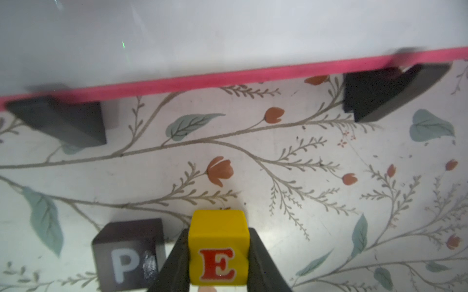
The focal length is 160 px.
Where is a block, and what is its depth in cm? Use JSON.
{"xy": [218, 231], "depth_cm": 8.0}
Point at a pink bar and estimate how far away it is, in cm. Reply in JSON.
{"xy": [415, 58], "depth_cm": 7.0}
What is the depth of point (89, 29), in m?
0.06
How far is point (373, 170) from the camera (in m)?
0.11
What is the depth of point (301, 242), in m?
0.11
